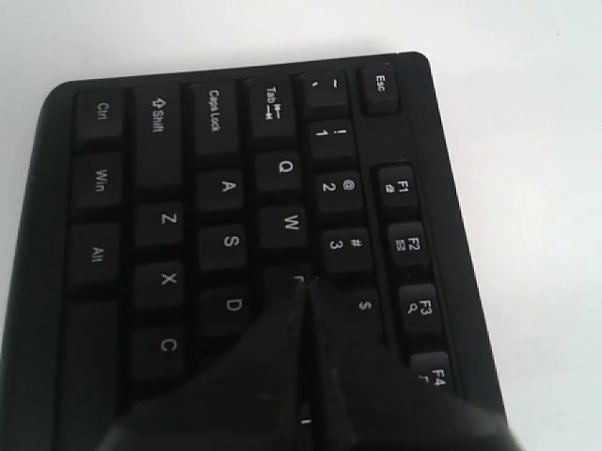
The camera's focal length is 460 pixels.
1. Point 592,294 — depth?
About 159 millimetres
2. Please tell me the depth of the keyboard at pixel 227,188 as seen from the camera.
About 147 millimetres
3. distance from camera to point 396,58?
About 165 millimetres
